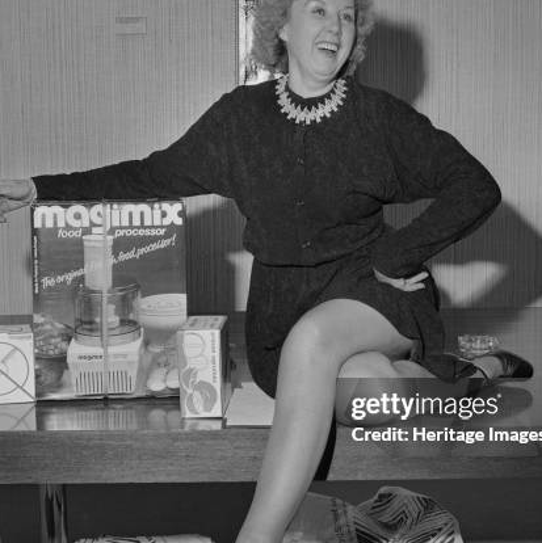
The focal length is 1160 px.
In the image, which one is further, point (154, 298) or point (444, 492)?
point (444, 492)

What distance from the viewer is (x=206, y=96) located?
3.46m

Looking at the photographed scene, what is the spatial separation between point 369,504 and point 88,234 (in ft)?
3.82

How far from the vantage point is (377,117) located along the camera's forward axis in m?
2.25

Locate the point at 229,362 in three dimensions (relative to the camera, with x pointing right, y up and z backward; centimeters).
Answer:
(-8, -17, -217)

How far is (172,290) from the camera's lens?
7.14ft

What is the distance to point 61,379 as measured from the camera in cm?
220

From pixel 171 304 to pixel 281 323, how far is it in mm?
231

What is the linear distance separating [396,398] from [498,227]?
1.64 meters

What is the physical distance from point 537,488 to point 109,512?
3.79 feet

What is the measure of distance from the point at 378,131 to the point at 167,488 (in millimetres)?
1393

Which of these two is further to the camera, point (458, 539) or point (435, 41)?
point (435, 41)

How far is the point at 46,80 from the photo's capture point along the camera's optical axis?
3403 mm

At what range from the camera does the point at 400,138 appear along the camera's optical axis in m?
2.24

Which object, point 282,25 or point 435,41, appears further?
point 435,41

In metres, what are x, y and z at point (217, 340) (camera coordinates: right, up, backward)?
(-0.10, -0.12, -2.06)

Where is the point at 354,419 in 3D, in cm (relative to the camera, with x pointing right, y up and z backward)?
(15, -26, -201)

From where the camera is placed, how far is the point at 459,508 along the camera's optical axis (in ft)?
9.90

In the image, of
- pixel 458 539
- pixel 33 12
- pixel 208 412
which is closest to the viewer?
pixel 208 412

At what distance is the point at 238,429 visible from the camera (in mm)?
1992

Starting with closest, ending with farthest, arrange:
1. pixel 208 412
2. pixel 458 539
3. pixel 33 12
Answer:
pixel 208 412 < pixel 458 539 < pixel 33 12

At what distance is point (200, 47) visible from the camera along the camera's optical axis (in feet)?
11.2

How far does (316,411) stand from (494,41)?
1.87 metres
